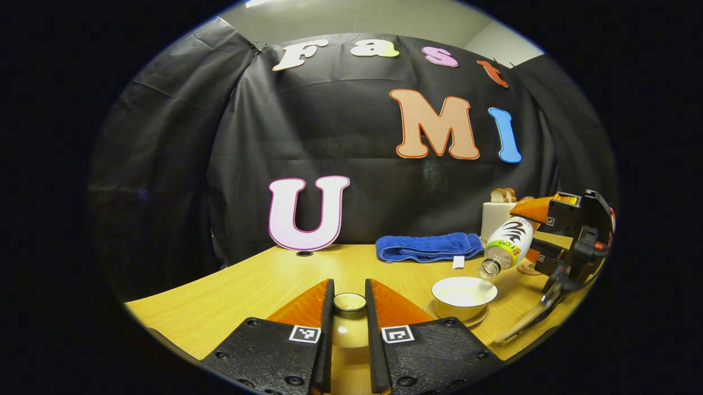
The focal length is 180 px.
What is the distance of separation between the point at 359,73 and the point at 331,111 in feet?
0.77

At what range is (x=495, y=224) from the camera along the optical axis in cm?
42.6

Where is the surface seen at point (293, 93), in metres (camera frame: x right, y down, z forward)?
(-0.234, -0.485, 0.594)

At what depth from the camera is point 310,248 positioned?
53.0cm

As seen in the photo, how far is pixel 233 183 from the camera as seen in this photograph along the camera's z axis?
49.3 centimetres

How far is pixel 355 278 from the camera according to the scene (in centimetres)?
33.8

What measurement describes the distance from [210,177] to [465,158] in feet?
2.79

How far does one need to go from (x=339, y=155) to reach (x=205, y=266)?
655mm

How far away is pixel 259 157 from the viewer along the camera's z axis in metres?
0.57

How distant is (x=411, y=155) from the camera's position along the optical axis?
55.2 cm

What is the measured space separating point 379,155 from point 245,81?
712mm

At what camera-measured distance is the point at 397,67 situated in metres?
0.54

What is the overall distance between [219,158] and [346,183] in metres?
0.44

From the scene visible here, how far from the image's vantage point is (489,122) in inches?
19.69

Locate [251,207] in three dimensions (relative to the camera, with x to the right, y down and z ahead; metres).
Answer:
(-0.334, 0.039, 0.537)

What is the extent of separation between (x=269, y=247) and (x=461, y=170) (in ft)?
2.42

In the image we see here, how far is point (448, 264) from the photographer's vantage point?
0.37m

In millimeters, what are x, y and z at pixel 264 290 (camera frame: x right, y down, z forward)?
(-151, 183, 247)
